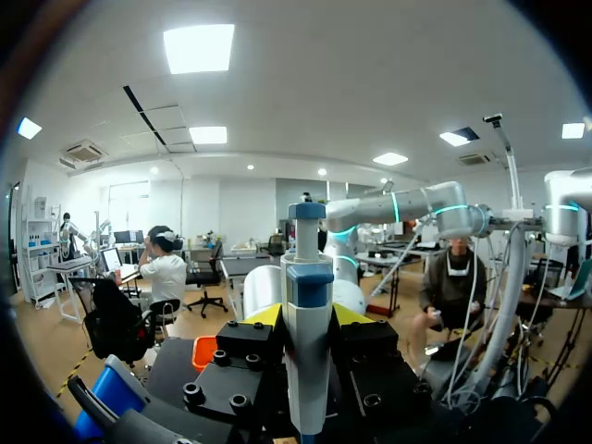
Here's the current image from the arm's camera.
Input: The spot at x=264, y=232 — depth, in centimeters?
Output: ~531.9 centimeters
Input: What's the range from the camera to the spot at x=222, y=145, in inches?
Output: ~122.0 inches
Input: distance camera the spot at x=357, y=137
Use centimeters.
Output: ~304.1 centimeters
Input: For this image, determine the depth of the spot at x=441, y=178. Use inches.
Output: ~199.8 inches
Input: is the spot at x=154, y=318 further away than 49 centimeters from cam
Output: yes
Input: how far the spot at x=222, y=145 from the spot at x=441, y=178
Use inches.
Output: ~245.3 inches
